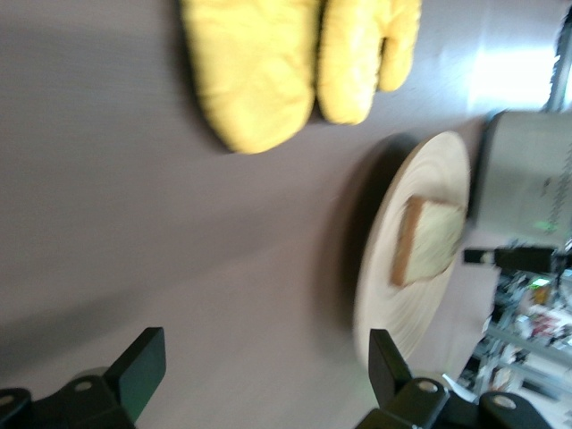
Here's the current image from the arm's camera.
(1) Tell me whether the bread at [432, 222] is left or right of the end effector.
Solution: right
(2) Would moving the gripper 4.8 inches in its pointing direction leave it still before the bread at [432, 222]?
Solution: yes
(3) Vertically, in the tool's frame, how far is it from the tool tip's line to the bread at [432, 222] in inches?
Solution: up 1.2 inches
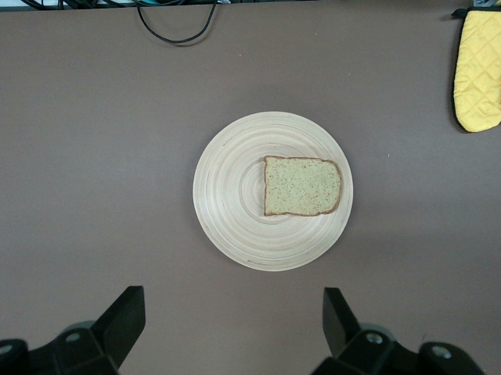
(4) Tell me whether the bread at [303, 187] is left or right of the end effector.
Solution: right
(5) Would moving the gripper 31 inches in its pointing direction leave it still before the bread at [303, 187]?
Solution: no
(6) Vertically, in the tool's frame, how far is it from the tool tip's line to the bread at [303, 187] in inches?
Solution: up 1.3 inches
